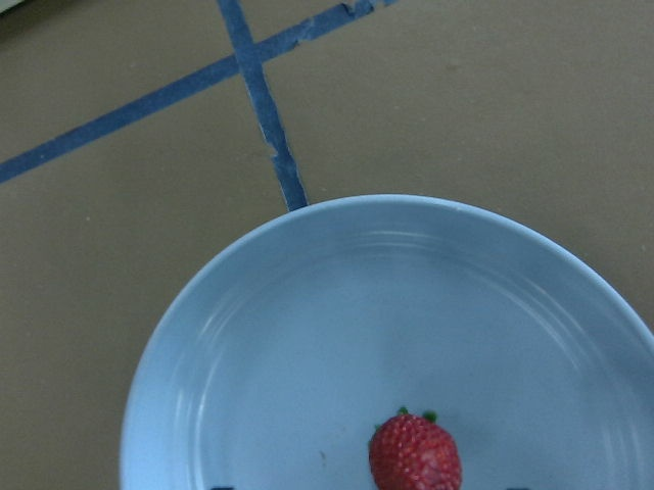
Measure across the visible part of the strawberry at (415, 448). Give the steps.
Actual span ~ 3.3 cm
Opposite edges: (368, 448), (457, 448)
Span in pixels = 457 - 368 = 89 px
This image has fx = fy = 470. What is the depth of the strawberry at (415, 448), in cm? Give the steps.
Distance = focal length * actual span / span in pixels = 470 * 3.3 / 89 = 17.4 cm
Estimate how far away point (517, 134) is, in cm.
18.6
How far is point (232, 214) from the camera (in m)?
0.210
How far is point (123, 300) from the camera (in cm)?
21.9
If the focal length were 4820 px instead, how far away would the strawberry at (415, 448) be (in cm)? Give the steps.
Distance = focal length * actual span / span in pixels = 4820 * 3.3 / 89 = 178.7 cm
